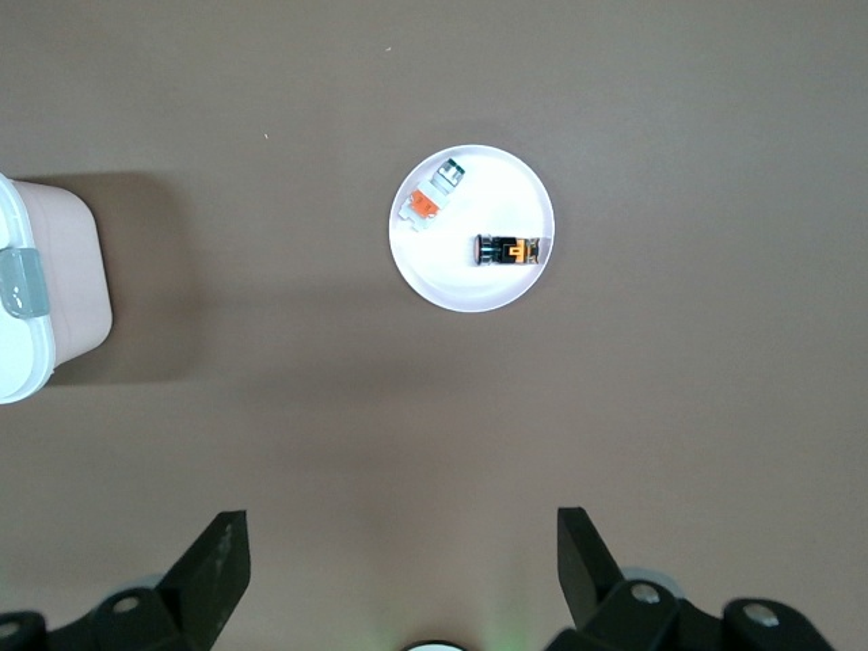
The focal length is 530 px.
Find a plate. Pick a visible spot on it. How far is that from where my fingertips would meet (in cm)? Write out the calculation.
Where the fingertips would meet: pixel (402, 518), depth ~ 16.4 cm
Plate: pixel (502, 200), depth ~ 59.4 cm
Forward = object depth - fingertip depth = 59.4 - 16.4 = 43.0 cm
Right of the fingertips ~ 8.5 cm
Down from the fingertips ~ -20.4 cm
Distance = sqrt(forward**2 + right**2 + down**2) = sqrt(43.0**2 + 8.5**2 + (-20.4)**2) = 48.3 cm
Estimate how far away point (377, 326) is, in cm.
63.4
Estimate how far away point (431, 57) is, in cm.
56.9
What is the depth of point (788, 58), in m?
0.546
